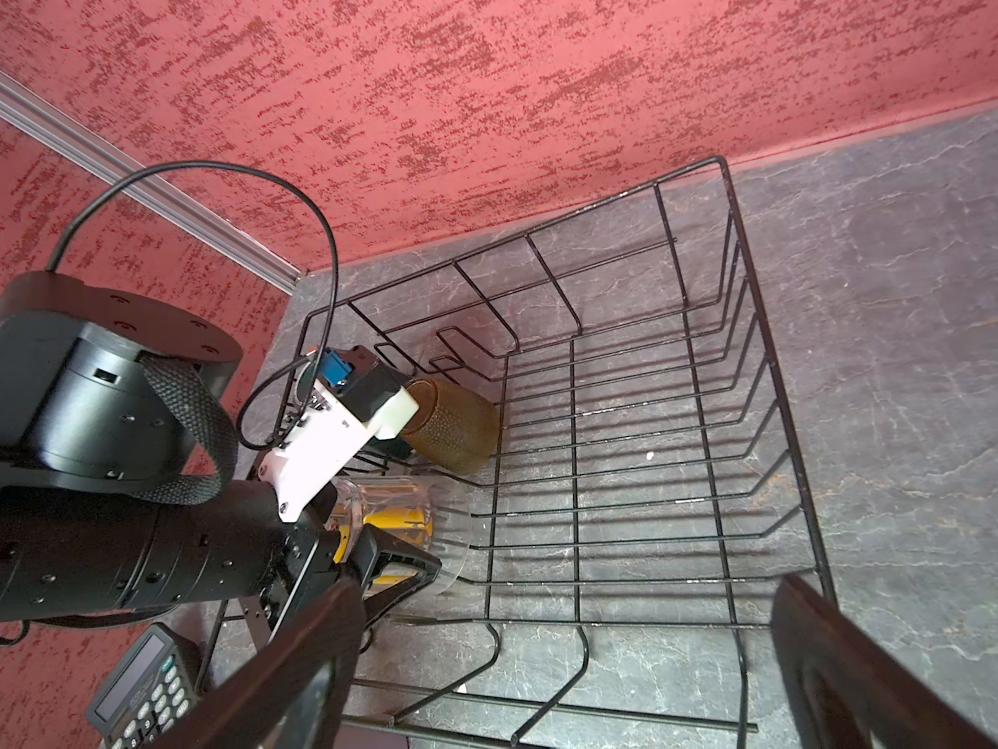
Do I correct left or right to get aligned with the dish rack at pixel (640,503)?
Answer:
right
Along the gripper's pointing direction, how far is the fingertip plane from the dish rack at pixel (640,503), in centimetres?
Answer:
19.0
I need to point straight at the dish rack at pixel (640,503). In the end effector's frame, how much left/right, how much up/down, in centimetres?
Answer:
right 6.1, down 15.0
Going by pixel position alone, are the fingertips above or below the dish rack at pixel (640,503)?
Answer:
below
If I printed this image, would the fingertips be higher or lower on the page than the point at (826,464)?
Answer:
lower
